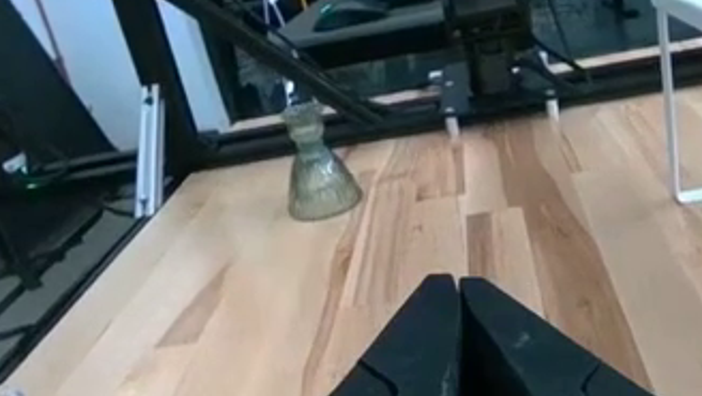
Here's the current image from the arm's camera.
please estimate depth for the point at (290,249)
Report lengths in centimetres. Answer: approximately 57.7 cm
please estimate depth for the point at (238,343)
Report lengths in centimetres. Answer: approximately 46.5 cm
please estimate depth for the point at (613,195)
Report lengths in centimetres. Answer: approximately 52.4 cm
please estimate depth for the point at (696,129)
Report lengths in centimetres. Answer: approximately 60.1 cm
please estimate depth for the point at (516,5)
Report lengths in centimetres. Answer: approximately 68.5 cm
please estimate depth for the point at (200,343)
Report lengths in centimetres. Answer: approximately 47.4 cm
